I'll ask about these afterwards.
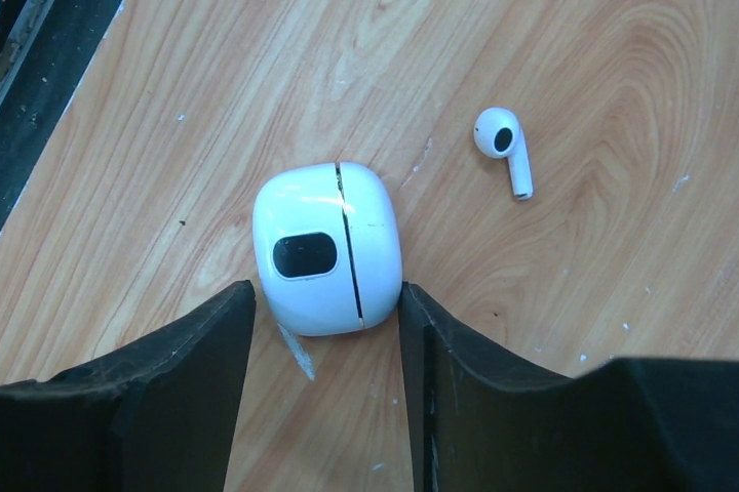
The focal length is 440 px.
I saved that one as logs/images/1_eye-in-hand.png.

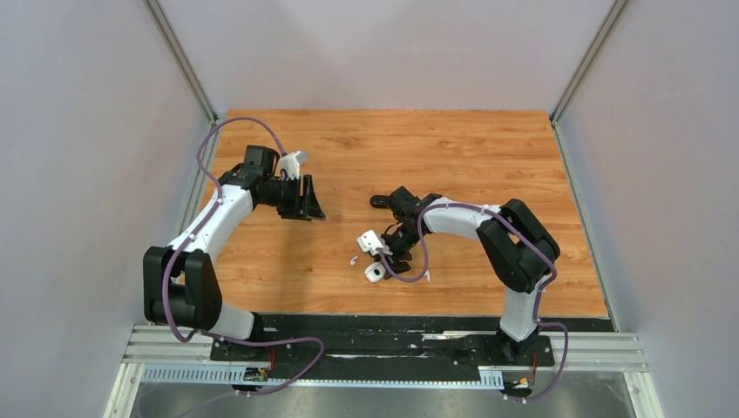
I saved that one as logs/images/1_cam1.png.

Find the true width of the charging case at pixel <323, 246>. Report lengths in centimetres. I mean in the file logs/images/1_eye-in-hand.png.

~4 centimeters

